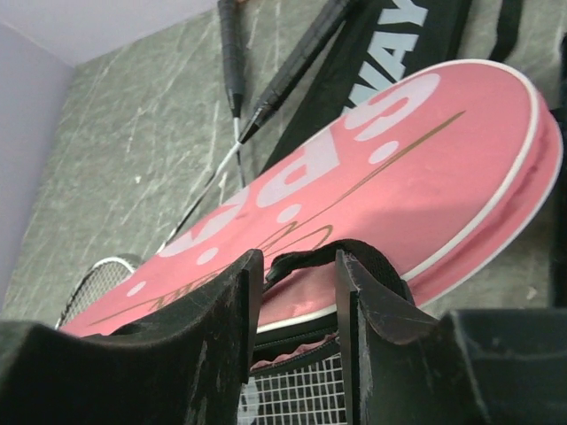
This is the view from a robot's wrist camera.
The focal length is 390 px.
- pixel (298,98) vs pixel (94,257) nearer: pixel (298,98)
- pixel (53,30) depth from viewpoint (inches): 29.2
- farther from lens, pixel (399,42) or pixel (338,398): pixel (399,42)
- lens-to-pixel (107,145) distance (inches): 26.0
